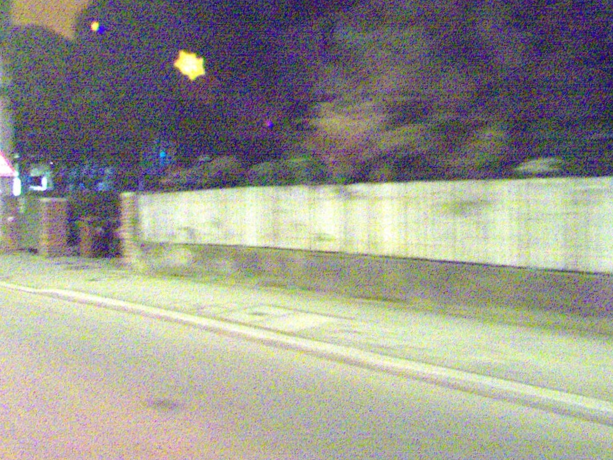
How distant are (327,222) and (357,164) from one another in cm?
158

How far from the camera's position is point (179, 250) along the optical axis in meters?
11.9

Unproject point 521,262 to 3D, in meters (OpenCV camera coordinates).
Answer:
(2.34, 0.35, 6.58)

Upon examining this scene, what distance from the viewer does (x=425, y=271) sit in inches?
296

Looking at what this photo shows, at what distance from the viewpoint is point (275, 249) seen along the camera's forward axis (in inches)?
390

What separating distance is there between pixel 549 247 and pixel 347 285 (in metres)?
3.05

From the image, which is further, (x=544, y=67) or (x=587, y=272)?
(x=544, y=67)

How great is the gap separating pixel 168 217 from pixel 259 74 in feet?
71.1

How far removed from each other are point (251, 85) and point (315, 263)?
23.9 metres

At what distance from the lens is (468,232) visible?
722 centimetres

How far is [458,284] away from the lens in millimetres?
7148

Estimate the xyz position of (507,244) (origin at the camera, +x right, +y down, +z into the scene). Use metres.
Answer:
(2.24, 0.17, 6.74)

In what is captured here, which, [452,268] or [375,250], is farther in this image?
[375,250]

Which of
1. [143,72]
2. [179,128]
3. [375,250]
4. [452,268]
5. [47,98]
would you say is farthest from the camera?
[179,128]

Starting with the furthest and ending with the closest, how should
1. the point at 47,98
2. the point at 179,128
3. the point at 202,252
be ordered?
the point at 179,128 > the point at 47,98 > the point at 202,252

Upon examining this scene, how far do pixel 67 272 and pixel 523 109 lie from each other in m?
10.7

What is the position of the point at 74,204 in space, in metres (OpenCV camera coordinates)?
(-6.01, -0.68, 17.47)

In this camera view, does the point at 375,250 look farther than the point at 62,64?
No

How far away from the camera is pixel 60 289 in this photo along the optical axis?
11162 mm

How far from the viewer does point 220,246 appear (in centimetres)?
1125

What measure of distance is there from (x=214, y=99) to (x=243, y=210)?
20275mm

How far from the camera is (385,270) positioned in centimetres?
801

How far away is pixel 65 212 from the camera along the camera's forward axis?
56.8 feet
